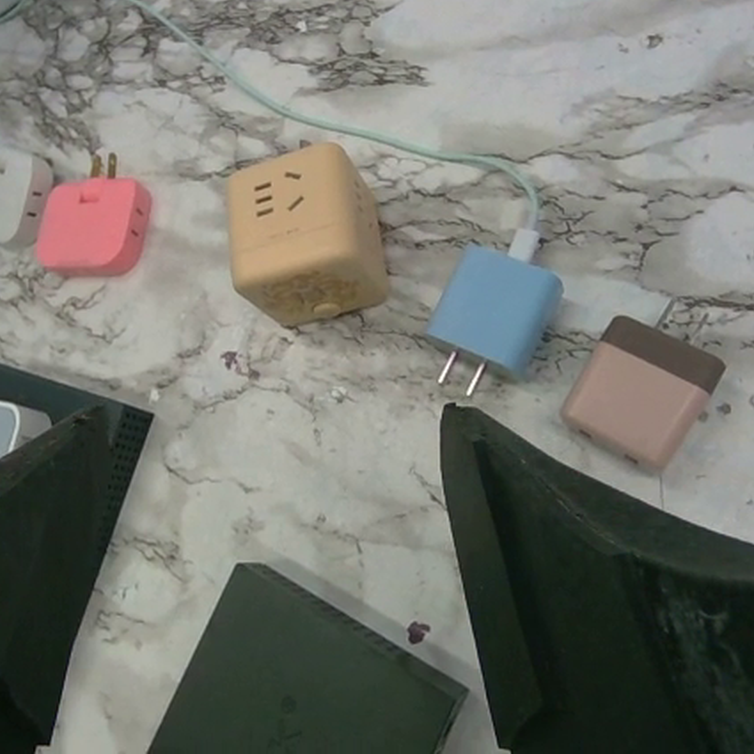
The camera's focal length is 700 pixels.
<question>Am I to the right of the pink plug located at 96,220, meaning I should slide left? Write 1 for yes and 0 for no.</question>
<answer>1</answer>
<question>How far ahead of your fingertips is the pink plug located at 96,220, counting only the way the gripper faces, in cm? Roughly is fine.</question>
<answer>22cm.</answer>
